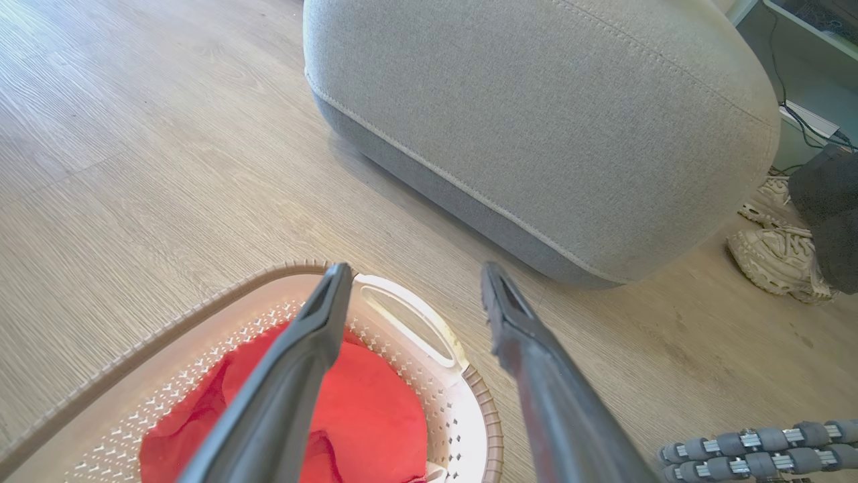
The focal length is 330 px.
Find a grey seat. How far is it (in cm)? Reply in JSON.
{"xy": [573, 118], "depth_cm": 32.2}
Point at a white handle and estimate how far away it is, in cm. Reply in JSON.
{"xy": [371, 282], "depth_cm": 26.3}
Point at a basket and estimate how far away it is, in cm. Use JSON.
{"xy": [78, 447], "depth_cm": 18.5}
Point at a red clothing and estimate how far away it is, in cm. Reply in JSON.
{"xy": [367, 426], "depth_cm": 25.9}
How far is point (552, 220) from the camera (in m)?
0.40
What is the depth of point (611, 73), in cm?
29.3
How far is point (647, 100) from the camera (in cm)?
29.0
